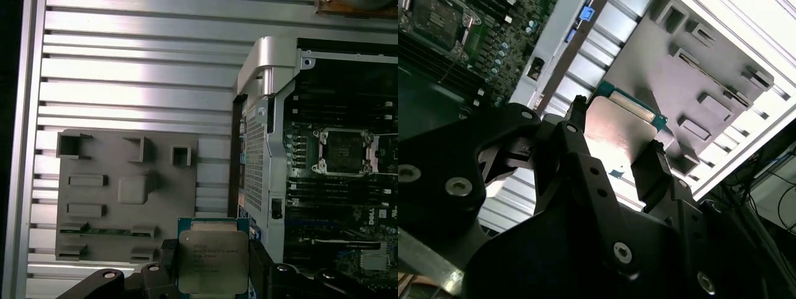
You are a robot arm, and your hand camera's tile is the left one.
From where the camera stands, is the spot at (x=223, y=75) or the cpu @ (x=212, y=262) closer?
The cpu @ (x=212, y=262)
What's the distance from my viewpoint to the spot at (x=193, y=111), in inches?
16.1 in
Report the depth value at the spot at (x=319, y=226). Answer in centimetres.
36.3 cm
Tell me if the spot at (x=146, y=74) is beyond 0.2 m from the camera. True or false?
True
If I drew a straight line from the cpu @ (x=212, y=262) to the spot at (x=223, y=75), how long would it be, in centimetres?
32.8 cm
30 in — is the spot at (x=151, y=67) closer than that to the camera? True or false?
True
